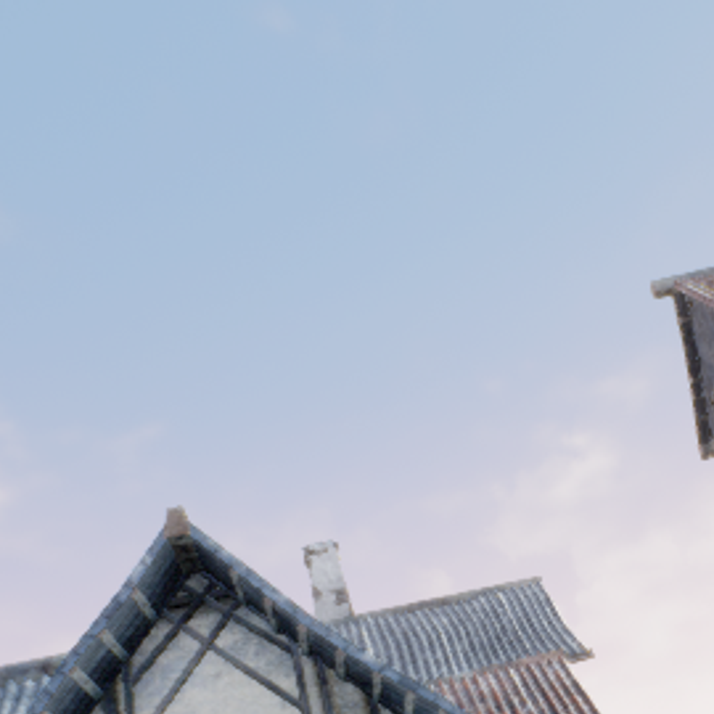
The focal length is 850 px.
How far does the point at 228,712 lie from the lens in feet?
26.8

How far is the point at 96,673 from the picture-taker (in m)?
8.11

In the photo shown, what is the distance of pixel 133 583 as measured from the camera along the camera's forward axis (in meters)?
8.15

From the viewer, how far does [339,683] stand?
8296 millimetres

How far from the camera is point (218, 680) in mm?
8365

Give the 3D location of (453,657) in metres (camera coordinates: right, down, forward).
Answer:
(2.24, 7.14, 19.02)

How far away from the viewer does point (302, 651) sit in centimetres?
843

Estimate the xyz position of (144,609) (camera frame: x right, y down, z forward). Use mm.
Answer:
(-2009, 2505, 8392)

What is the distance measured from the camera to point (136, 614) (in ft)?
27.4

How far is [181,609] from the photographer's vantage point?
349 inches

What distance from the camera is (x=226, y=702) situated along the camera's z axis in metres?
8.22
